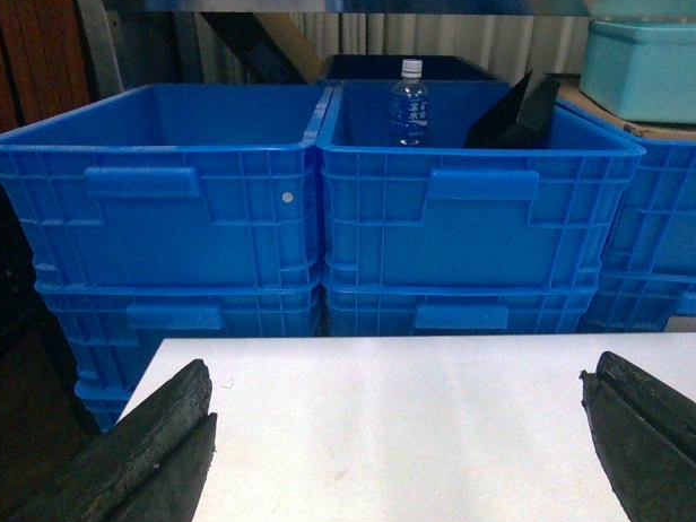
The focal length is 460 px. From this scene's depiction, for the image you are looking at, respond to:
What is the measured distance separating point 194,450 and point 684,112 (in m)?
0.636

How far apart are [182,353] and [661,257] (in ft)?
1.789

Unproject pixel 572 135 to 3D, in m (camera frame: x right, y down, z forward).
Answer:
(0.271, -0.153, 0.547)

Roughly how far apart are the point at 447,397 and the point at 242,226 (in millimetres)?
259

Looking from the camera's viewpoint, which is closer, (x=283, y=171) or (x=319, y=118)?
(x=283, y=171)

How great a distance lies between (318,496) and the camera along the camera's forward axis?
1.116ft

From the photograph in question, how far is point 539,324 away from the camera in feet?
1.691

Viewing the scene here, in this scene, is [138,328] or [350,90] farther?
[350,90]

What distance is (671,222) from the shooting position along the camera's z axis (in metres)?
0.489

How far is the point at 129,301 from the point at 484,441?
0.389 m

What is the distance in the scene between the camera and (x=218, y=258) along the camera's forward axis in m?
0.476

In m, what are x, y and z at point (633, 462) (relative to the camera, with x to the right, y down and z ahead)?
(0.055, 0.039, 0.084)

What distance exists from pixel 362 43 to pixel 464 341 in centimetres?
158.0

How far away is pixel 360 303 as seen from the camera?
1.667 ft

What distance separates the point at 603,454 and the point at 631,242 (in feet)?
1.610

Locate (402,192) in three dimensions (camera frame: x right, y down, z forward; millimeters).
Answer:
(53, -66, 442)

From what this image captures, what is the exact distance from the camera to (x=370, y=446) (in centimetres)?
37.9

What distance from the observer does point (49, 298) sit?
51.3 cm

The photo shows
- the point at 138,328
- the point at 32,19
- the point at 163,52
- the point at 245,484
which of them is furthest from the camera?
the point at 163,52

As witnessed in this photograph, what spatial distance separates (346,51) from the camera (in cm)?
178.3

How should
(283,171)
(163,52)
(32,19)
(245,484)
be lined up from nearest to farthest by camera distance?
(245,484)
(283,171)
(32,19)
(163,52)

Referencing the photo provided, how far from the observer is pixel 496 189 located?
0.423 m
